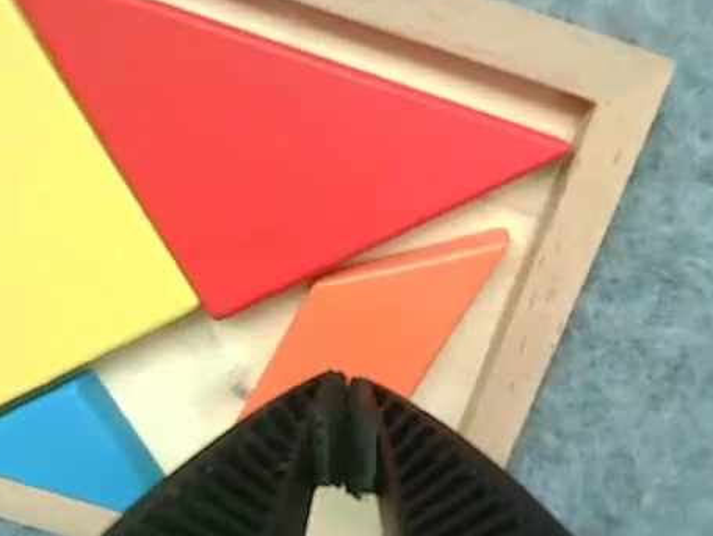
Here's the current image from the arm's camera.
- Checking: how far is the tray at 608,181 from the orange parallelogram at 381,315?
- 4.4cm.
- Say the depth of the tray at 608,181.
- 11.3cm.
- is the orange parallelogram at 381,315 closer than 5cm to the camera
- No.
